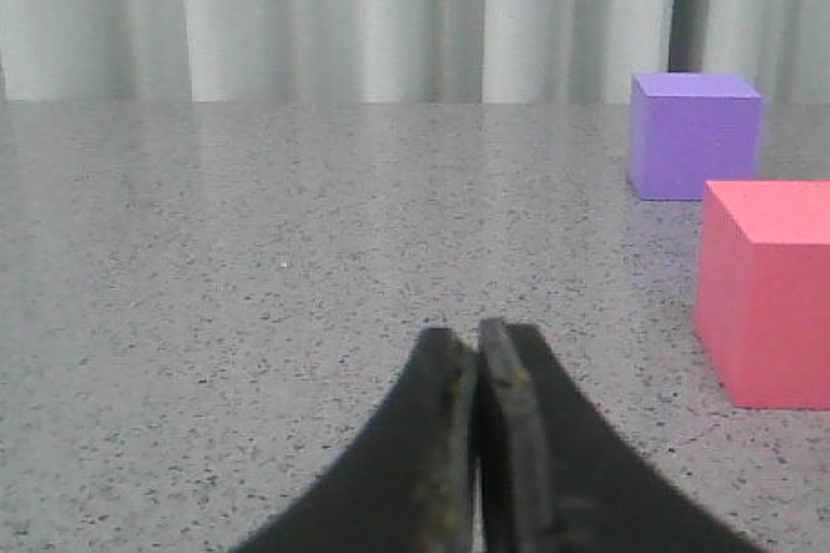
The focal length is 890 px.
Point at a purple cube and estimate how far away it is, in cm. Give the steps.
Pixel: (696, 124)
Edges: (695, 75), (695, 198)
Apparent span = 198 - 75 = 123 px
Actual span ≈ 7.1 cm
Distance = focal length × actual span / apparent span = 890 × 7.1 / 123 = 51.4 cm
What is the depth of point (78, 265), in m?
0.41
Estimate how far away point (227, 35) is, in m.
0.69
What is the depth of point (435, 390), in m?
0.10
